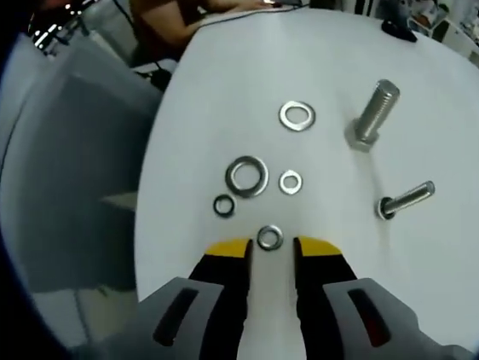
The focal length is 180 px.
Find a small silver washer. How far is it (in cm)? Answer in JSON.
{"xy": [268, 237], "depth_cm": 12.5}
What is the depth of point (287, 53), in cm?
22.3
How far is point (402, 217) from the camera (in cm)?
11.9
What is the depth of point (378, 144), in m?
0.15
